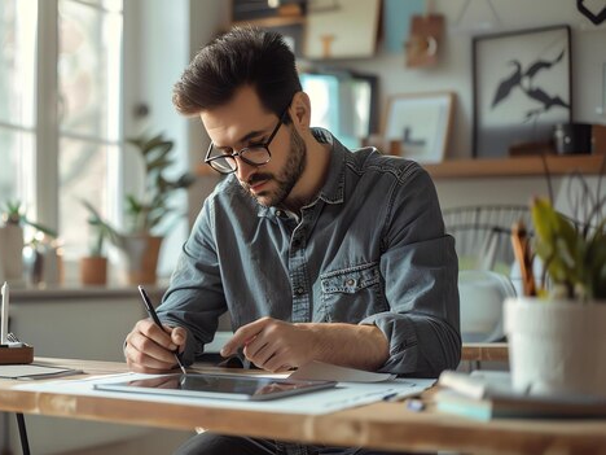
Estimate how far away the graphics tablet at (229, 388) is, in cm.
152.9
